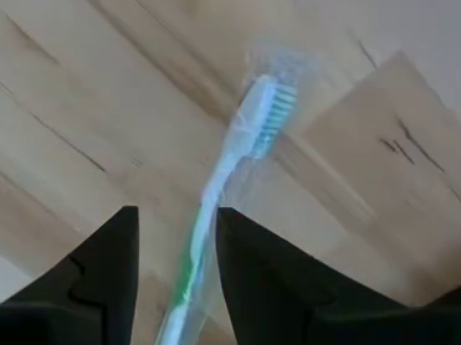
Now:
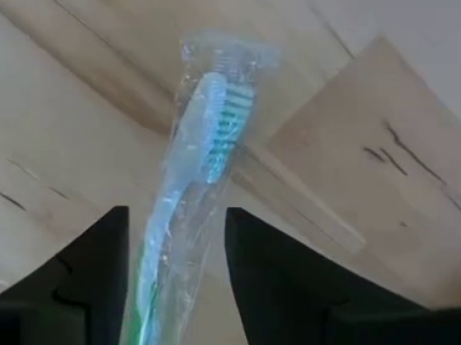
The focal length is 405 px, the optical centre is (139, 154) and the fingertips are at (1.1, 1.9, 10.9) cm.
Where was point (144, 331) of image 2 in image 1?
[194, 276]
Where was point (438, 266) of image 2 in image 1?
[434, 241]
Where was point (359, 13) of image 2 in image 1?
[384, 33]
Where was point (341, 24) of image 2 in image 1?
[370, 42]
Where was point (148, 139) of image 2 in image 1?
[209, 123]
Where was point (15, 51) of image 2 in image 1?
[113, 49]
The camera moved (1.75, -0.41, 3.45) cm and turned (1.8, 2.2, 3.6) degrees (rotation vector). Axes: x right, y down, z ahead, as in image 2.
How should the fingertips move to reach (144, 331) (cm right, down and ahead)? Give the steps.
In image 1: (194, 276)
Lens distortion: small
With the camera's turn undone = (194, 276) rotated by (-1.8, -2.2, -3.6) degrees = (187, 286)
Parallax in y = 286 - 331 = -45 px
Pixels from centre = 286 - 154 = 132 px
Depth = (focal length * move down - pixels from centre * move ahead) / parallax = (405 * (-0.41) - 132 * 3.45) / (-45) = (-166.05 - 455.4) / (-45) = -621.45 / (-45) = 13.8 cm
Right of the camera = (x - centre x) * depth / focal length = (144 - 139) * 13.8 / 405 = 0.2 cm
Down from the camera = (y - centre y) * depth / focal length = (331 - 154) * 13.8 / 405 = 6.0 cm
Offset = (right, down, depth) - fingertips = (0.2, 6.0, 13.8) - (1.1, 1.9, 10.9) = (-0.9, 4.1, 2.9) cm
Is that point where the fingertips would close? no
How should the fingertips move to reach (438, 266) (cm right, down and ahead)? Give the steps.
In image 1: (434, 241)
Lens distortion: small
With the camera's turn undone = (434, 241) rotated by (-1.8, -2.2, -3.6) degrees = (418, 234)
Parallax in y = 234 - 266 = -32 px
Pixels from centre = 234 - 154 = 80 px
Depth = (focal length * move down - pixels from centre * move ahead) / parallax = (405 * (-0.41) - 80 * 3.45) / (-32) = (-166.05 - 276) / (-32) = -442.05 / (-32) = 13.8 cm
Right of the camera = (x - centre x) * depth / focal length = (438 - 139) * 13.8 / 405 = 10.2 cm
Down from the camera = (y - centre y) * depth / focal length = (266 - 154) * 13.8 / 405 = 3.8 cm
Offset = (right, down, depth) - fingertips = (10.2, 3.8, 13.8) - (1.1, 1.9, 10.9) = (9.1, 1.9, 2.9) cm
Is that point where the fingertips would close? no
